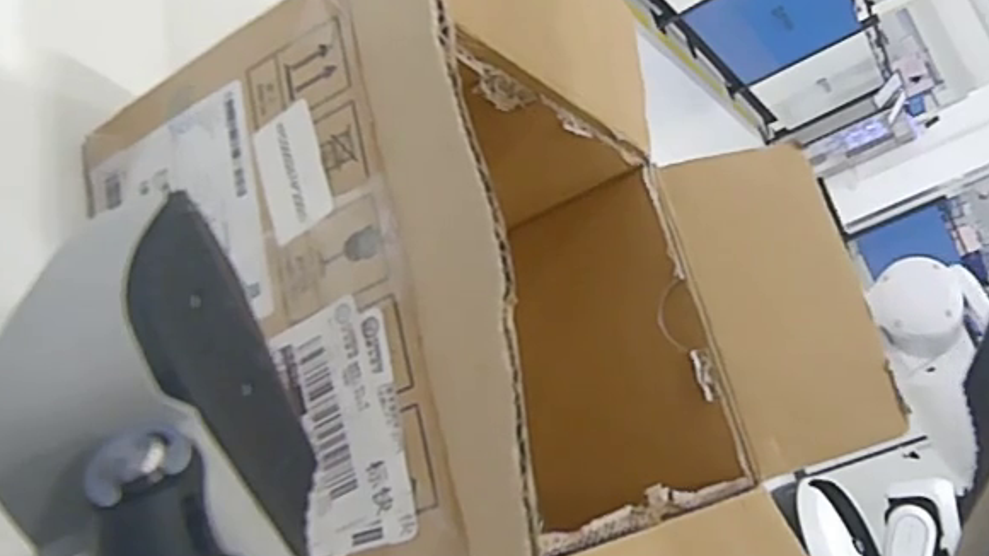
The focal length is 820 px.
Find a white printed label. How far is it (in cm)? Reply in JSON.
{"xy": [335, 360], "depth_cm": 26.4}
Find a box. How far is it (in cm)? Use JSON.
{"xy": [592, 341], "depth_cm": 57.4}
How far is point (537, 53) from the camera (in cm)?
44.8
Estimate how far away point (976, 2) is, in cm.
590.7
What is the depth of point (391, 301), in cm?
25.7
